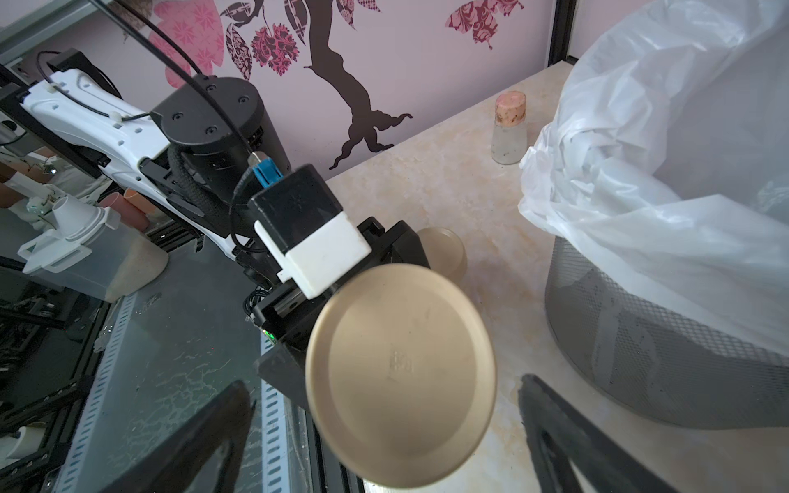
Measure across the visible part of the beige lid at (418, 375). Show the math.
Actual size ≈ 7.7 cm
Edges: (306, 375), (495, 375)
Apparent size = 495 − 306 = 189 px
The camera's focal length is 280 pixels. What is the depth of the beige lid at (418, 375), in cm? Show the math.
Distance from the camera = focal length × actual size / apparent size = 280 × 7.7 / 189 = 11.4 cm
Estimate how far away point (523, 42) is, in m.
0.677
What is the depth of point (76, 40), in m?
0.456
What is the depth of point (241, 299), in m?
0.565
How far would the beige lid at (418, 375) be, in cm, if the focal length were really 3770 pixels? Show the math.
Distance from the camera = focal length × actual size / apparent size = 3770 × 7.7 / 189 = 153.6 cm
